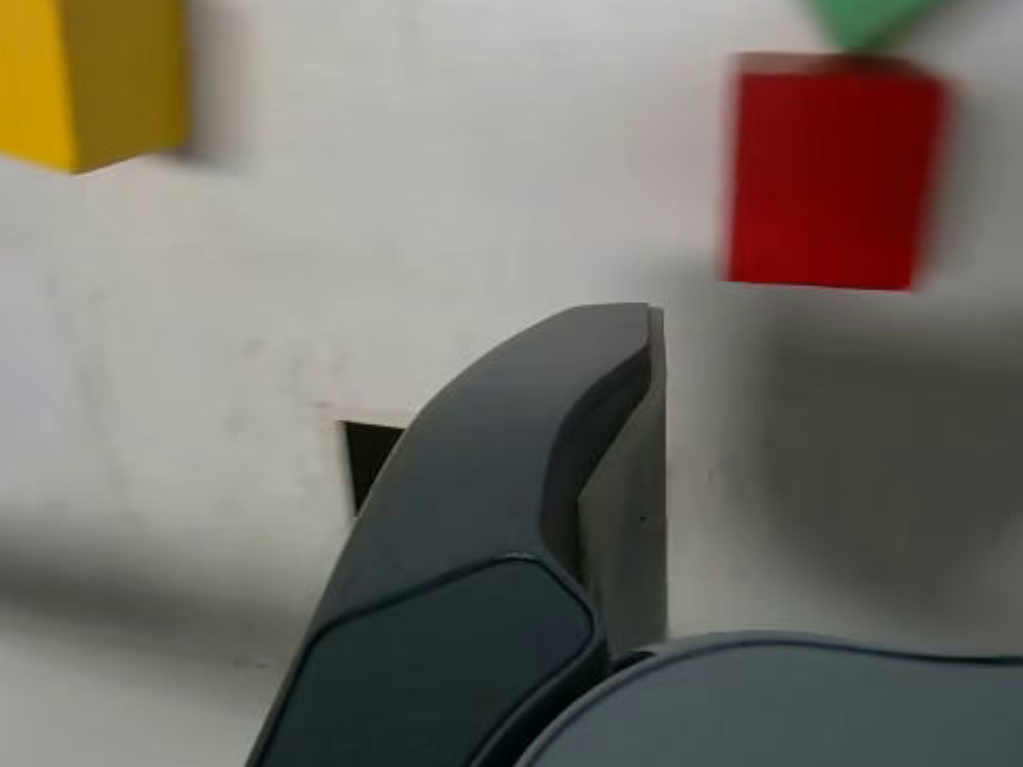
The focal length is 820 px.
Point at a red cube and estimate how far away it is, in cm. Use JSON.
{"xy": [839, 133], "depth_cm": 14.8}
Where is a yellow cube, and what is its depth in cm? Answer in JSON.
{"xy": [78, 43], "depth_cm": 16.5}
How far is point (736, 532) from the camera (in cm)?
24.2
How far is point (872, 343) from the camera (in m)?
0.21
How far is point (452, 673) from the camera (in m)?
0.07
